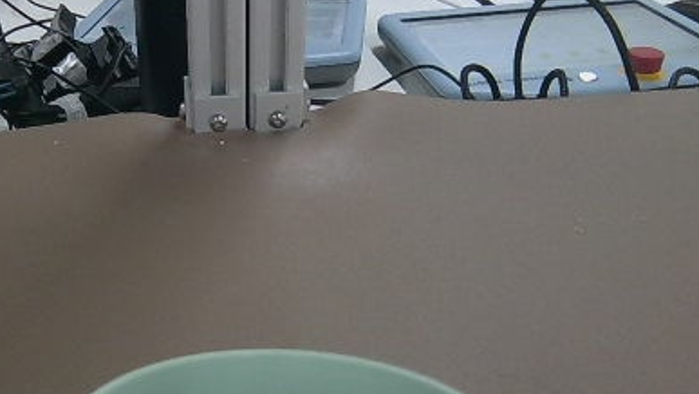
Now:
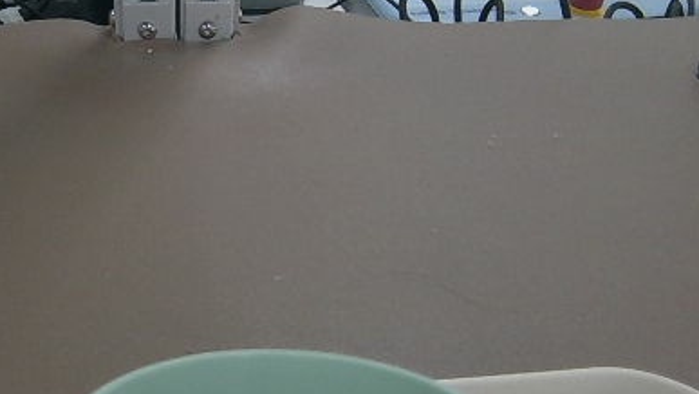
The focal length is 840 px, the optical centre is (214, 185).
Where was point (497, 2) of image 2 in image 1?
[559, 74]
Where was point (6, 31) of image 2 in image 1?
[79, 128]
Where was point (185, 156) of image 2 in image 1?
[270, 253]
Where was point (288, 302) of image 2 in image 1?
out of view
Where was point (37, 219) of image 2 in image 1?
[130, 326]
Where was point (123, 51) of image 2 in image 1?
[195, 144]
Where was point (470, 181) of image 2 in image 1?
[564, 272]
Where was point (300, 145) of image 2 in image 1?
[385, 238]
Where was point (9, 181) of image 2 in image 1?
[98, 286]
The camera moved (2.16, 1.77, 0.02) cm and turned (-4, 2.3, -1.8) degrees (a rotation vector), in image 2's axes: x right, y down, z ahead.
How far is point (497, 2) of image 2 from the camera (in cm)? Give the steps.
Same point in image 1: (559, 74)
Lens distortion: small
Corrected for the turn = (559, 74) rotated by (4, -2.3, 1.8) degrees = (528, 26)
Disparity in x = 528 - 497 = 31 px
Pixels from centre = 528 - 214 = 314 px
Depth = (focal length × move right - pixels from centre × move ahead) / disparity = (840 × 2.16 - 314 × 0.02) / 31 = (1814.4 - 6.28) / 31 = 1808.12 / 31 = 58.3 cm
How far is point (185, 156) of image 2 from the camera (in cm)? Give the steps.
Same point in image 1: (270, 253)
Lens distortion: small
Corrected for the turn = (270, 253) rotated by (4, -2.3, 1.8) degrees = (235, 195)
Disparity in x = 235 - 185 = 50 px
Pixels from centre = 235 - 214 = 21 px
Depth = (focal length × move right - pixels from centre × move ahead) / disparity = (840 × 2.16 - 21 × 0.02) / 50 = (1814.4 - 0.42) / 50 = 1813.98 / 50 = 36.3 cm
